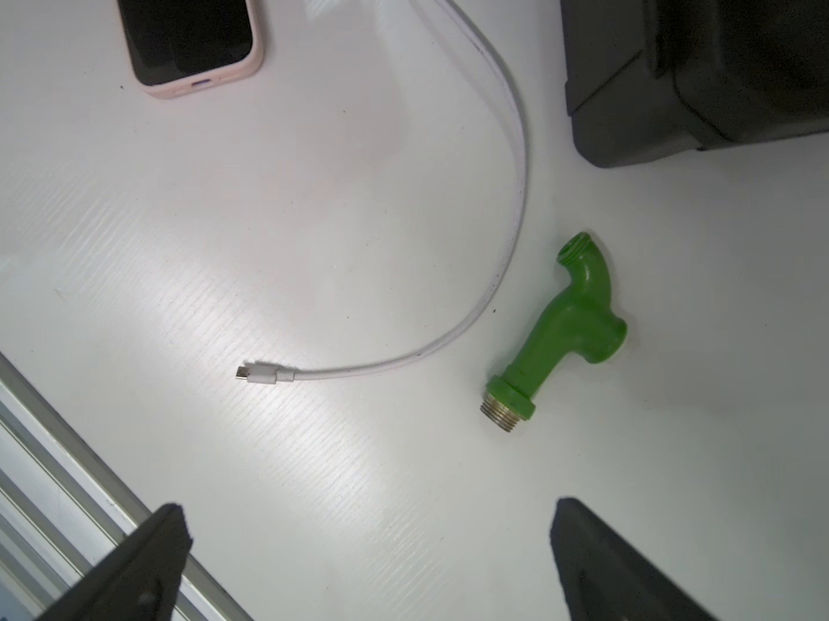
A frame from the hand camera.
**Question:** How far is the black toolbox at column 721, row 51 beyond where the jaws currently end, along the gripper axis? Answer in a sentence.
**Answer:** Along the gripper's pointing direction, the black toolbox lies ahead of the fingertips by 6.6 cm.

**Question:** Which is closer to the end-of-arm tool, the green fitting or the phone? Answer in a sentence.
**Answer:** Measured against the green fitting and the phone, the gripper tips sit closer to the green fitting.

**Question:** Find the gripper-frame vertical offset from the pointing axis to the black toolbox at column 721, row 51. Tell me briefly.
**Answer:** The gripper should go 9.7 cm up.

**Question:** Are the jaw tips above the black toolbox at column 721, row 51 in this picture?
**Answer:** No.

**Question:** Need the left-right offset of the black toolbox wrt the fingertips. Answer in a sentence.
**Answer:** Centering the tool tip on the black toolbox calls for a sideways translation of 9.8 cm to the right.

